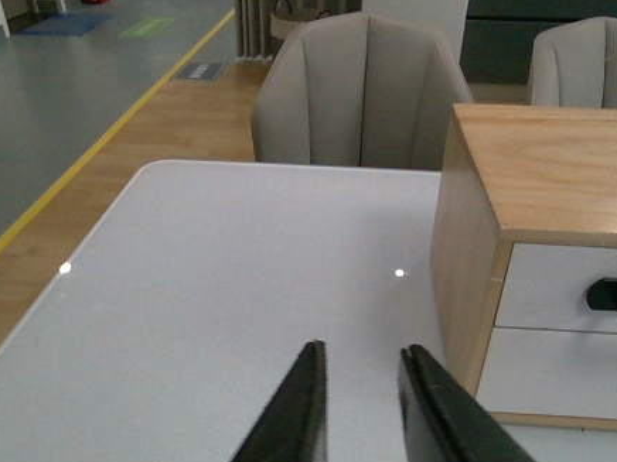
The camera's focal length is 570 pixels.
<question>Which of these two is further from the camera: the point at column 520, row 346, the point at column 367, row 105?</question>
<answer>point at column 367, row 105</answer>
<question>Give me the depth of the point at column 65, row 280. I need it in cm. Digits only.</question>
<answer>70.7</answer>
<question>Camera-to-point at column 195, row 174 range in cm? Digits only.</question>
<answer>99.6</answer>
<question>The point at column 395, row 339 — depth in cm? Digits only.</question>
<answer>61.1</answer>
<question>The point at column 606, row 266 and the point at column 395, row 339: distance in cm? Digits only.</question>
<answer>26.1</answer>
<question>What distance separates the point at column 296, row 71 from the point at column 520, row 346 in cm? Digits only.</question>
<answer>72.9</answer>
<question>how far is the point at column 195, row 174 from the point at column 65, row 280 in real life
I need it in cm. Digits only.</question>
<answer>34.8</answer>
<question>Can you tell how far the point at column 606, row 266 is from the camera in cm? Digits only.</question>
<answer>39.8</answer>
